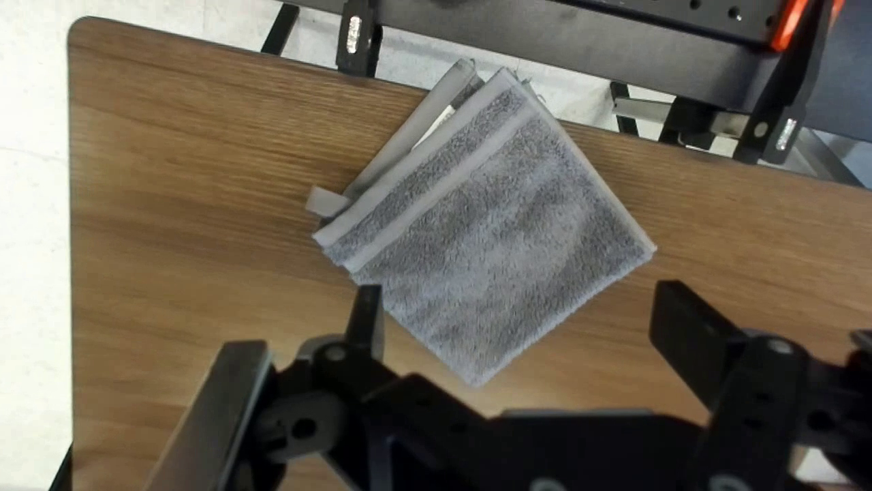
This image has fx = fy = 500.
The real-world width of the towel located at (x=492, y=232) is close to 16.9 cm.
The distance from the camera to the towel located at (x=492, y=232) is 33.7 cm.
